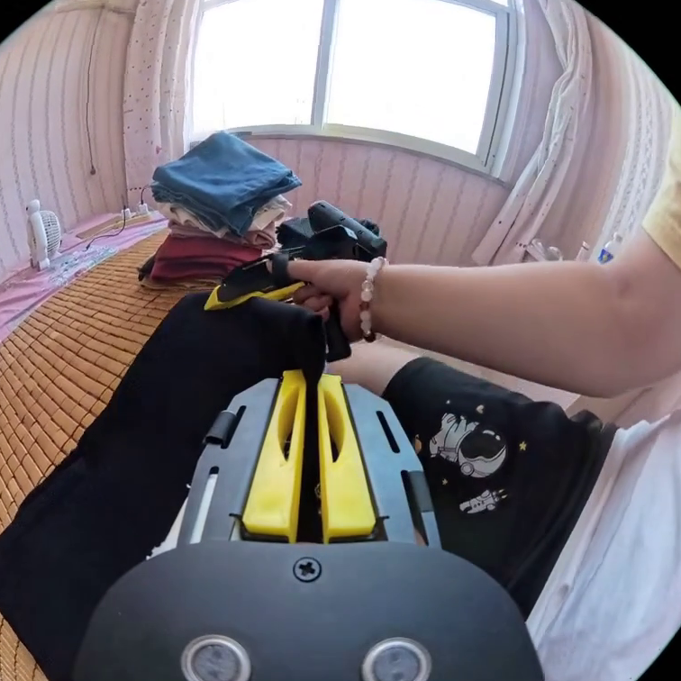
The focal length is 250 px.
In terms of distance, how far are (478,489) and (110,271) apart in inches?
39.42

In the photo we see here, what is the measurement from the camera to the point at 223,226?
0.502 meters

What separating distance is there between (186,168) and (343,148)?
3.893 ft

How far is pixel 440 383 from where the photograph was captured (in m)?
0.283

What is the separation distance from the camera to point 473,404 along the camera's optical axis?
243 millimetres

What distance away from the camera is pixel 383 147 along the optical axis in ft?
4.062

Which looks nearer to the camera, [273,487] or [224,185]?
[273,487]

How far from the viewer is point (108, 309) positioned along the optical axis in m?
0.447

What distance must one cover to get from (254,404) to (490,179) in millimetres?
1711

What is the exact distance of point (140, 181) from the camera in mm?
1386

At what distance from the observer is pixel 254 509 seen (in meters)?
0.056

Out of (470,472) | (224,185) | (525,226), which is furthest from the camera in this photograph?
(525,226)

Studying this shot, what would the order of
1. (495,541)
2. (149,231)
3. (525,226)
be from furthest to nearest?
(525,226) → (149,231) → (495,541)

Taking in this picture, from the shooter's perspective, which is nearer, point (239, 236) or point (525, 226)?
point (239, 236)

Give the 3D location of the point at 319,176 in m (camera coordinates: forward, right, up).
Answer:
(1.418, -0.111, 1.034)

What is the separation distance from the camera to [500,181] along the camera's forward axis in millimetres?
1162

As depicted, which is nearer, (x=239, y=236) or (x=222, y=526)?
(x=222, y=526)

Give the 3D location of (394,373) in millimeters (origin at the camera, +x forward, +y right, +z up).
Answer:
(322, 70, -41)

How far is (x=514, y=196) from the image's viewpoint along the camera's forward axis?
107.9 cm

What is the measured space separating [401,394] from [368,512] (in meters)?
0.242

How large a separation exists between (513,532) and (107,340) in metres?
0.680

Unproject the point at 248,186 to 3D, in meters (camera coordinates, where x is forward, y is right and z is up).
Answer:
(0.498, -0.200, 0.357)

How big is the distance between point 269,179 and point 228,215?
155 mm
